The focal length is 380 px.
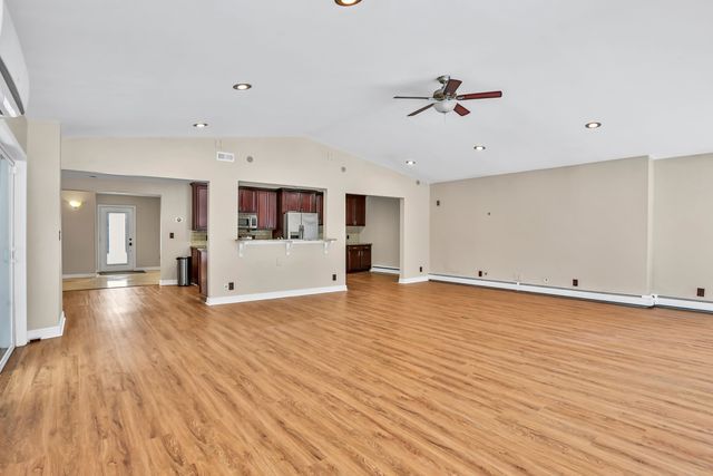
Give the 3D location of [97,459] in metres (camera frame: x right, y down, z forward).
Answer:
(-1.39, 1.19, 2.03)

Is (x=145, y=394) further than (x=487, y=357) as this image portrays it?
No

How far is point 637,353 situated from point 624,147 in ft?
11.4

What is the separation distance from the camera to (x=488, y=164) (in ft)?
24.2

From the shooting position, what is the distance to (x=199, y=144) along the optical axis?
19.5 ft

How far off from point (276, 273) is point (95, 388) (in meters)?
4.02

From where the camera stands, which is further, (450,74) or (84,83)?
(450,74)

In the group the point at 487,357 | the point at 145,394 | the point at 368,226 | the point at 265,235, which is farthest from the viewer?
the point at 368,226

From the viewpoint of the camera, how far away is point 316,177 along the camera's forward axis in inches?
284

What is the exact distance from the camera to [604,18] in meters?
2.97

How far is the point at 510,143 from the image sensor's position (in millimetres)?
6168

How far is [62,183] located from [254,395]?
7.21m

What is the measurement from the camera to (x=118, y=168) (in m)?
5.22

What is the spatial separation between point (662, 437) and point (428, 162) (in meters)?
6.09

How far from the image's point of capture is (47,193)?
4215 mm

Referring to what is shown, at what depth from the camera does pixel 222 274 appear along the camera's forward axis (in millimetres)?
6246

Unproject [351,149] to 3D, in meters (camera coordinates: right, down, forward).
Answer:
(-0.10, -1.74, 7.48)

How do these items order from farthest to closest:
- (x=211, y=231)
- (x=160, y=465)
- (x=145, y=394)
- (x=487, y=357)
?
(x=211, y=231)
(x=487, y=357)
(x=145, y=394)
(x=160, y=465)

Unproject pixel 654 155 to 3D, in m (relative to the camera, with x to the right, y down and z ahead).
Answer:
(4.70, -1.30, 5.96)

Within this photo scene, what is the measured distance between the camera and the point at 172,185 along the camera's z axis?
843 centimetres

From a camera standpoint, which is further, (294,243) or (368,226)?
(368,226)

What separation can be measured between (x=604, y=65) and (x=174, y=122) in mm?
4822

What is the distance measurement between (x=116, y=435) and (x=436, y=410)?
2.02 meters
